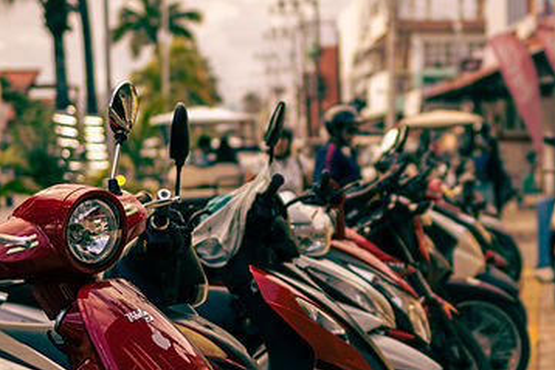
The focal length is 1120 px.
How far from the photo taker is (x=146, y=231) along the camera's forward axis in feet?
11.1

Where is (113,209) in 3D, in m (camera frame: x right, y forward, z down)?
(-0.40, 2.78, 0.06)

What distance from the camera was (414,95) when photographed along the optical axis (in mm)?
41613

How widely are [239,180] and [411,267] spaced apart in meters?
11.6

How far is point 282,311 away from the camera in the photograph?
12.2ft

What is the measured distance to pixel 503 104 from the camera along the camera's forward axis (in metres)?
37.3

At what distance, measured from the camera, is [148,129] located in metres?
19.4

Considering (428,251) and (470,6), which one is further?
(470,6)

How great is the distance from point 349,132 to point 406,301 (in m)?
4.24

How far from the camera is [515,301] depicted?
6391mm

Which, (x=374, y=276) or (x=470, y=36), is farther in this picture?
(x=470, y=36)

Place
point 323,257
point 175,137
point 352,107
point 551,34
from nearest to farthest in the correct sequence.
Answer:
point 175,137, point 323,257, point 352,107, point 551,34

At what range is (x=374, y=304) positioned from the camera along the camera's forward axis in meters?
4.23

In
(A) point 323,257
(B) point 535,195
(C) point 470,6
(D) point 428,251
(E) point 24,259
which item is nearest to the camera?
(E) point 24,259

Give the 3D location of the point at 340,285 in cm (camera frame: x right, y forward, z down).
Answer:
(24, 421, 38)

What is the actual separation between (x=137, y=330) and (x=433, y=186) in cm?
598

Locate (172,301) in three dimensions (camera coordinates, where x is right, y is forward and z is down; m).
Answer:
(-0.32, 3.42, 0.35)

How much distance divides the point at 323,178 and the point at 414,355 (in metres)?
0.94

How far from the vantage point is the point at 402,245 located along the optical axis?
19.1 feet

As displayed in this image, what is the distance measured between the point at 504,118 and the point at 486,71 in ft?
36.9

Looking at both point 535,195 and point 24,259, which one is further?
point 535,195

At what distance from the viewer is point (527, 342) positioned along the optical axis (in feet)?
21.0

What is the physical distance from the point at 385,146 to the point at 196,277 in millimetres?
2846
